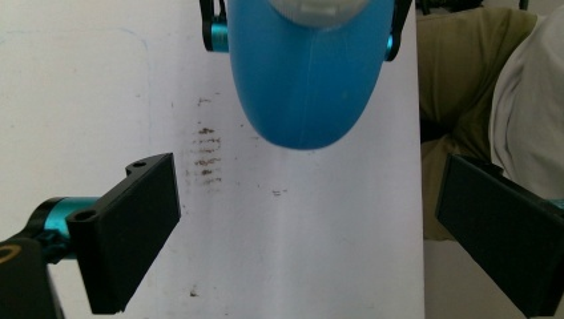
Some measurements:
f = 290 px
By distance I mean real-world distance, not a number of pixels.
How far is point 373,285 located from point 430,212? About 7.1 inches
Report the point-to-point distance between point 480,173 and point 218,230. About 10.9 inches
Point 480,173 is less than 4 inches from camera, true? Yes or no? Yes
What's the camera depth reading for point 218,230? About 12.5 inches
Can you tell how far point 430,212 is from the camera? About 17.1 inches
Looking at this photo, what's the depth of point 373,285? About 12.5 inches
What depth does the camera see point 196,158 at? About 12.5 inches
